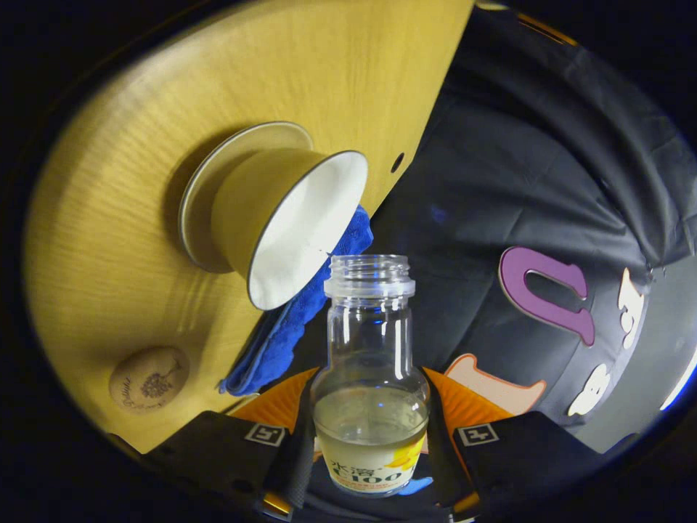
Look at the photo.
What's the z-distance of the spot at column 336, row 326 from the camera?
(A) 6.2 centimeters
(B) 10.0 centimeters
(B) 10.0 centimeters
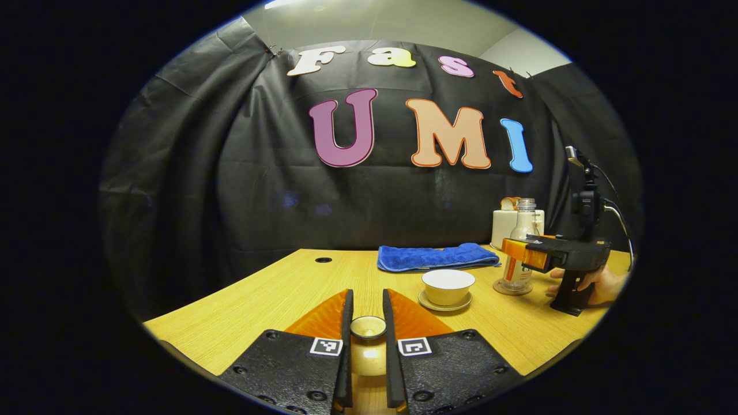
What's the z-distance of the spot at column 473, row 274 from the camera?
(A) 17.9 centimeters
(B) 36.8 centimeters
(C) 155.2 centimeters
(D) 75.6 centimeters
(B) 36.8 centimeters
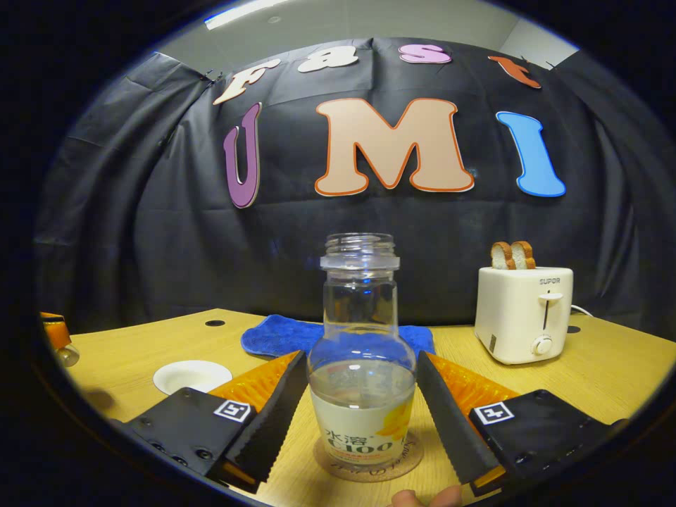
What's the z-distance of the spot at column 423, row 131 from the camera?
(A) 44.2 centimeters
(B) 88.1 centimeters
(A) 44.2 centimeters
